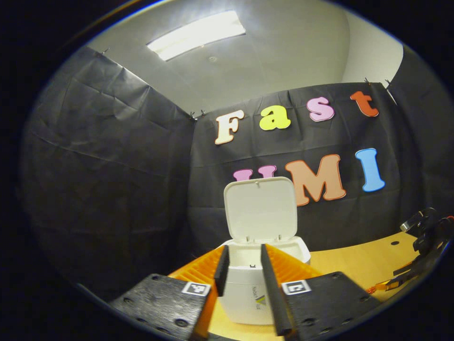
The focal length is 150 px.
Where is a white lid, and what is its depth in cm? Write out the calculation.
Location: (259, 198)
Opposite edges: (225, 214), (296, 206)
Span in the image = sqrt((296 - 225)**2 + (214 - 206)**2) = 71 px
Real span ~ 19.2 cm
Depth = focal length * real span / span in the image = 150 * 19.2 / 71 = 40.6 cm
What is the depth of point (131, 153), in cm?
63.5
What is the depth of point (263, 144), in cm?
98.7
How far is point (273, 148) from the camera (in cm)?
95.4
